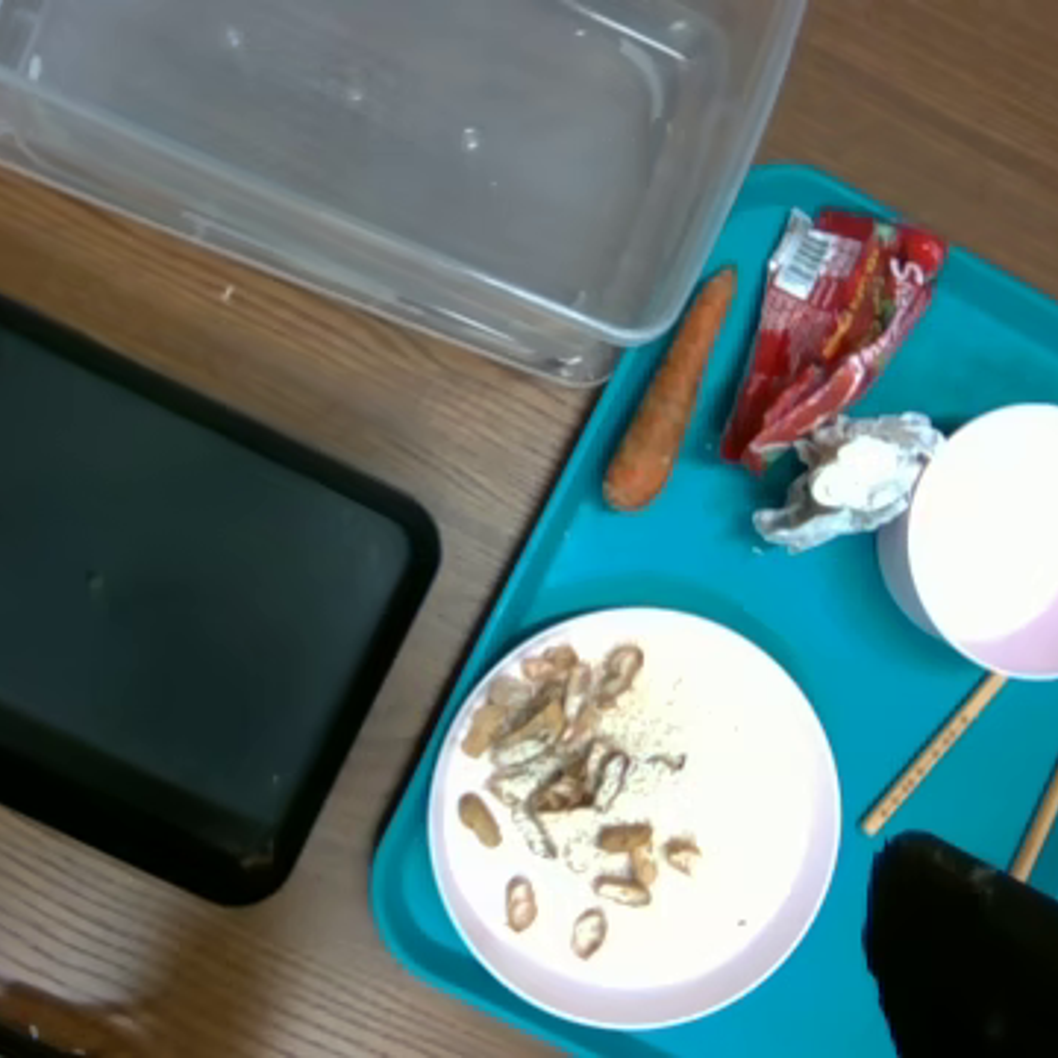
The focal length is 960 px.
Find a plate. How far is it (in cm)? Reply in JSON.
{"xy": [697, 944], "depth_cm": 43.7}
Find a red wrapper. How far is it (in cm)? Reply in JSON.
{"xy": [856, 263], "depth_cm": 43.7}
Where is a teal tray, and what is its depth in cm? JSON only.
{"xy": [997, 351], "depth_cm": 46.2}
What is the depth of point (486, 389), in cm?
44.4
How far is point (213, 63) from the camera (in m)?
0.43
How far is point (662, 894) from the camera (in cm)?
43.5
